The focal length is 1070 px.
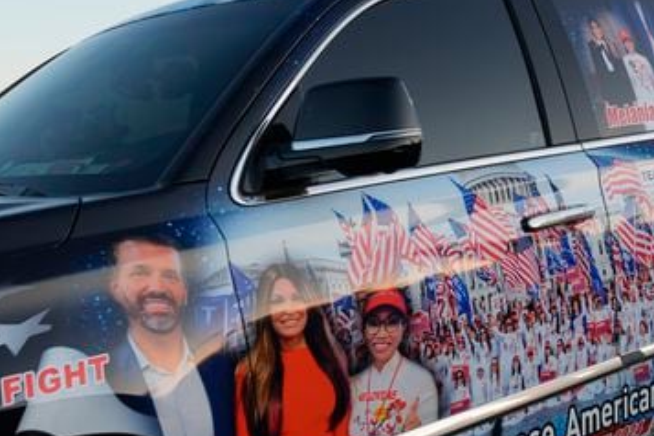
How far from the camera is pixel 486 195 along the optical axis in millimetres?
2698

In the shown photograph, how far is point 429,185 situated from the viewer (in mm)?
2598

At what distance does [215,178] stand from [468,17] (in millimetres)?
1048

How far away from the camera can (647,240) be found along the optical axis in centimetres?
306

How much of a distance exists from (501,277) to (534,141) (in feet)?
1.55

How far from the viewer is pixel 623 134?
10.4 ft

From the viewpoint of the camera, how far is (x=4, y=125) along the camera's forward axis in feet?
10.1

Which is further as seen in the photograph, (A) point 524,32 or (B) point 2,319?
(A) point 524,32

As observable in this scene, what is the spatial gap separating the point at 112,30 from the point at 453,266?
4.75 feet

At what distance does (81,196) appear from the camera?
7.39 ft

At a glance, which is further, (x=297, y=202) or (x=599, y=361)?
(x=599, y=361)

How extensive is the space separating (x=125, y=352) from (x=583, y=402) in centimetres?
137

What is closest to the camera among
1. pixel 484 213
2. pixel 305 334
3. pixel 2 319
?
pixel 2 319

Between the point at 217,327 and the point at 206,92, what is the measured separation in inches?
25.9

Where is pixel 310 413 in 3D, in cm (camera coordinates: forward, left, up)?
(223, 3, -41)

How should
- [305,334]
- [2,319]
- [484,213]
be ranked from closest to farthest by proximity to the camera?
[2,319]
[305,334]
[484,213]

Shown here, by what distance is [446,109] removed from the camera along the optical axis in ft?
9.18

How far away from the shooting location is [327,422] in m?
2.26

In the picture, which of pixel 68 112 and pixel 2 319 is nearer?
pixel 2 319

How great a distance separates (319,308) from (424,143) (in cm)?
61

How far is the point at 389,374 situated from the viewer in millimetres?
2377

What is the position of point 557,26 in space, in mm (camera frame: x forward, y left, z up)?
(3163, -671, 556)

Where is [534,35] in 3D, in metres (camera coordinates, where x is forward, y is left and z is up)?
(3.08, -0.59, 0.52)
